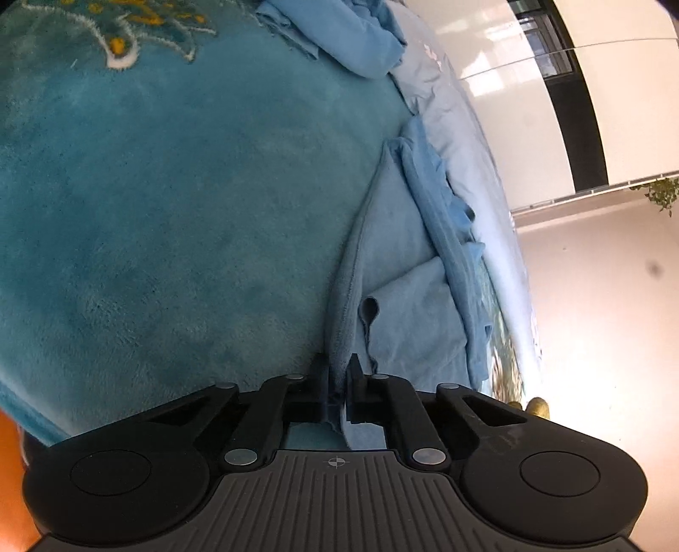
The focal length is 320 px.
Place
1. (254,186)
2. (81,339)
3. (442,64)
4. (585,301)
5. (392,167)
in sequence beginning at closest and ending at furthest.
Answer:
(81,339) < (254,186) < (392,167) < (442,64) < (585,301)

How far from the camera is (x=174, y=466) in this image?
0.05m

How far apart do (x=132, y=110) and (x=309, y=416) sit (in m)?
0.14

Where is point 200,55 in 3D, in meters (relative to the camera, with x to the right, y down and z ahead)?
(-0.073, -0.126, 0.124)

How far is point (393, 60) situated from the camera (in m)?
0.28

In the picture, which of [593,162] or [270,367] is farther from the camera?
[593,162]

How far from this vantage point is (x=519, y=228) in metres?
3.36

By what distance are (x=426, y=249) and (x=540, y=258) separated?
131.51 inches

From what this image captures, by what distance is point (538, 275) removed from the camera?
2801mm

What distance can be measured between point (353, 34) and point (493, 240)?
0.48 metres

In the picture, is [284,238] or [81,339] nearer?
[81,339]

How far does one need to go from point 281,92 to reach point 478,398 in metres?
0.20

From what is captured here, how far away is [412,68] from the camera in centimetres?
39.5

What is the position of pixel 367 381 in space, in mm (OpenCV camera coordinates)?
(11, 31, 108)

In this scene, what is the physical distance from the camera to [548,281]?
104.96 inches

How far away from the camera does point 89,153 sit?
0.08m

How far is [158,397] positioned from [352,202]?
18.0 centimetres

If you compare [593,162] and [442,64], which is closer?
[442,64]

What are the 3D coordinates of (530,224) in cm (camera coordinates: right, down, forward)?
(232.9, -81.0, 326.6)

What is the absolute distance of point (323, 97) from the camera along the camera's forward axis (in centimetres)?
22.2

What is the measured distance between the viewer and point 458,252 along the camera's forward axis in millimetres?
347

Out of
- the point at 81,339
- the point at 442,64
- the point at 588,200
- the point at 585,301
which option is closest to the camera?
the point at 81,339

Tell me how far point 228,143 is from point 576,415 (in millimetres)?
2591
